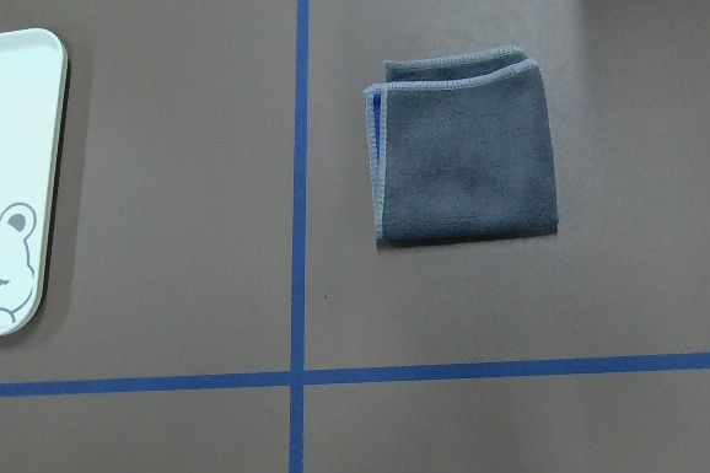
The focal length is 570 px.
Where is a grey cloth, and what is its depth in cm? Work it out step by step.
Position in the image: (458, 129)
Edge pixels: (370, 153), (549, 137)
Size in pixels = sqrt((549 - 370)^2 + (153 - 137)^2) = 180 px
True size: about 12.6 cm
Depth = focal length * true size / size in pixels = 570 * 12.6 / 180 = 39.9 cm
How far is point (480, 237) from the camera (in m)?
0.40
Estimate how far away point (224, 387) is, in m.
0.41
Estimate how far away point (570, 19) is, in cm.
41.4
